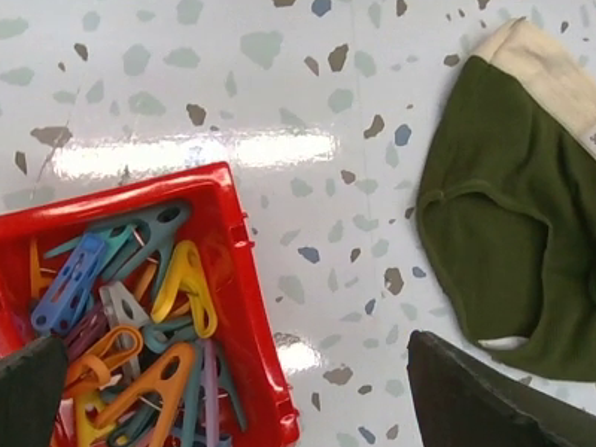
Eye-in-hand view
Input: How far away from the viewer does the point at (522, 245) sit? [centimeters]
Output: 43.5
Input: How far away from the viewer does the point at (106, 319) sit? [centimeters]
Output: 29.3
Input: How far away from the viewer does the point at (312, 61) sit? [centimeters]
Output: 37.9
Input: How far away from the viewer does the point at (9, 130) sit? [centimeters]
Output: 30.8
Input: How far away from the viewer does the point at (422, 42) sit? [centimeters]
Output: 41.2
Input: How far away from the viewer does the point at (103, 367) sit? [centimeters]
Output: 25.6
